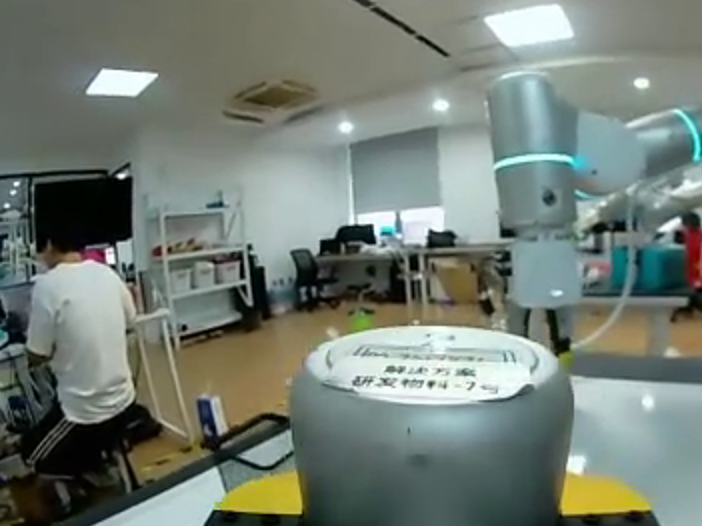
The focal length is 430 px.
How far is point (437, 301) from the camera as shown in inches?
190.28

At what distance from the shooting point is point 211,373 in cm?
336.2

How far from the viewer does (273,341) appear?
13.997 ft

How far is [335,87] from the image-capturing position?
4.244 meters

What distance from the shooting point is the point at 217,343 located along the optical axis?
444.7 cm

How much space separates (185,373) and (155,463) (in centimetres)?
160.8

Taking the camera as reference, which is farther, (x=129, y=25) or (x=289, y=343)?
(x=289, y=343)

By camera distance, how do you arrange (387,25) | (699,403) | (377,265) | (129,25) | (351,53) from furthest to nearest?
1. (377,265)
2. (351,53)
3. (387,25)
4. (129,25)
5. (699,403)

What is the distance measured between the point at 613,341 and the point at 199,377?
11.200 feet

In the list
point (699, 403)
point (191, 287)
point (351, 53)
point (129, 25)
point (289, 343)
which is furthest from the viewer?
point (191, 287)

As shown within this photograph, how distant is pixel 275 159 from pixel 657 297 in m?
5.176

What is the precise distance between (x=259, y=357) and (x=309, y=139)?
3.423 m

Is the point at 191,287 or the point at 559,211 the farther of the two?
the point at 191,287

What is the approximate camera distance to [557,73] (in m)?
3.521

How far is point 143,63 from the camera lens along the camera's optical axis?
9.910 feet

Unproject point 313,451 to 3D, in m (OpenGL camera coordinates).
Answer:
(-0.008, -0.032, -0.069)

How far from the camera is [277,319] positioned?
5352mm

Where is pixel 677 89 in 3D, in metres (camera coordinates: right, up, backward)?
(3.362, 2.011, -3.288)

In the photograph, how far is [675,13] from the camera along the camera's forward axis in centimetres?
206.6

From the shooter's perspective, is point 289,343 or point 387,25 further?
point 289,343

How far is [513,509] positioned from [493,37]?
12.302 feet

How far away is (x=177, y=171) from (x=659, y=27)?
16.977 feet

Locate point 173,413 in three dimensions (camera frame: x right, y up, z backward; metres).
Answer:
(-1.270, -0.983, -2.618)
